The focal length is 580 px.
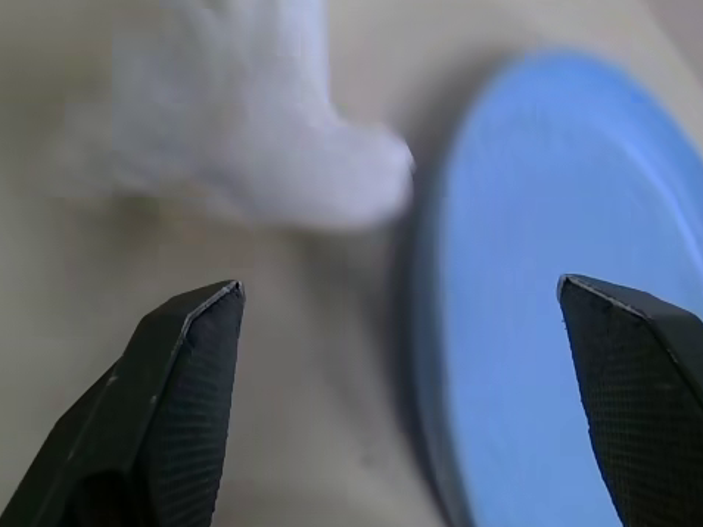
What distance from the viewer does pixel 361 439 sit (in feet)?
0.439

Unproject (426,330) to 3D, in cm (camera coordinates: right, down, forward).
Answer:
(1.8, 1.6, 14.2)

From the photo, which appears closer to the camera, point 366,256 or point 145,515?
point 145,515

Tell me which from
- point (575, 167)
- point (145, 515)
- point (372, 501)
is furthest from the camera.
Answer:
point (575, 167)

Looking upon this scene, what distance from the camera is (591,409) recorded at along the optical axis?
9.3cm

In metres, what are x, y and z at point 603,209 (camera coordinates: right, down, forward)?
(0.097, -0.021, 0.225)

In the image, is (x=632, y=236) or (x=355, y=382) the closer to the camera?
(x=355, y=382)

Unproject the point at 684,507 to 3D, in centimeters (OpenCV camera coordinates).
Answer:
(3.8, 2.8, 6.7)

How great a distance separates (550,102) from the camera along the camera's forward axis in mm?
212

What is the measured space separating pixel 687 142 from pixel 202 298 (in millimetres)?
249

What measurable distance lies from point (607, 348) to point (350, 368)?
65mm

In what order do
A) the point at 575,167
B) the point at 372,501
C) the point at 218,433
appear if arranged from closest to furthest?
the point at 218,433 < the point at 372,501 < the point at 575,167

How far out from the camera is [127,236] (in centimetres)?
10.7

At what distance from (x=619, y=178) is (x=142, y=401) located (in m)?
0.224

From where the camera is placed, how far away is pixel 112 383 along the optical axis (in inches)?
2.62

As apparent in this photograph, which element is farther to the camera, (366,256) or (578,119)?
(578,119)

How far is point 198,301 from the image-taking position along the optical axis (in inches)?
3.27

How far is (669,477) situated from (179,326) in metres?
0.063

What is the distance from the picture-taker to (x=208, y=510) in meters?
0.079

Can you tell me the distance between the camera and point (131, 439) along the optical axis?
2.35 inches

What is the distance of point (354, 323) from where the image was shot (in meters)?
0.142

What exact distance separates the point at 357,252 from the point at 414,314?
2.2 cm

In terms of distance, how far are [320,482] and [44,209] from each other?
0.077 m
